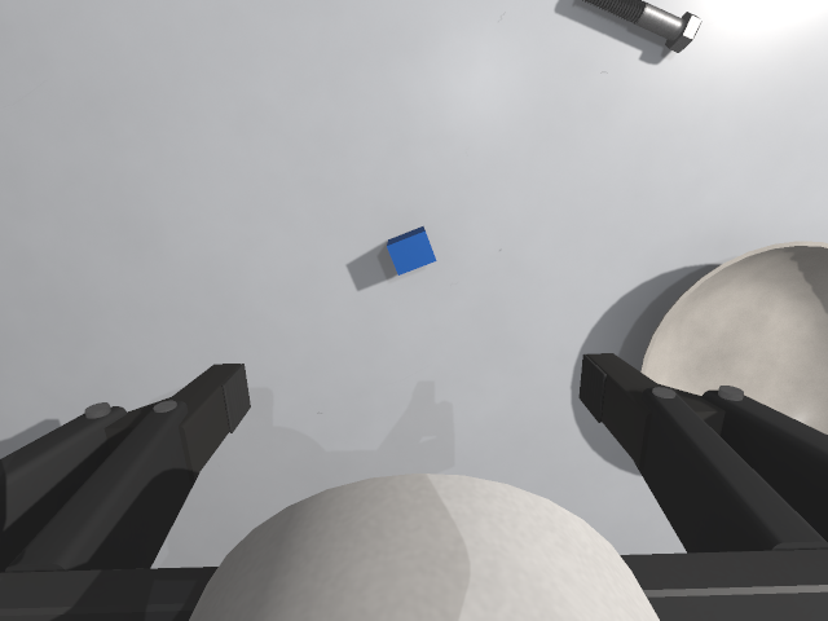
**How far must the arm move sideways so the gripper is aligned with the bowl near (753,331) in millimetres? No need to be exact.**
right by 263mm

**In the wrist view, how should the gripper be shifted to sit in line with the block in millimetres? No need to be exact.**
left by 1mm, up by 15mm

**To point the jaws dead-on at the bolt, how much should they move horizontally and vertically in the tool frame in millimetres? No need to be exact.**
right by 147mm, up by 150mm

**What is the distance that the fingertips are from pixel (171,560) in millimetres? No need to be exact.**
400mm

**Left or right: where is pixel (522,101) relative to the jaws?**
right

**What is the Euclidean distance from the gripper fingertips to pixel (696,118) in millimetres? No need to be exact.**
289mm

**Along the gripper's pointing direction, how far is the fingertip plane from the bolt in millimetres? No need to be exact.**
178mm

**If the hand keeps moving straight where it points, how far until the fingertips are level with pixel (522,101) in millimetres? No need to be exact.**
192mm

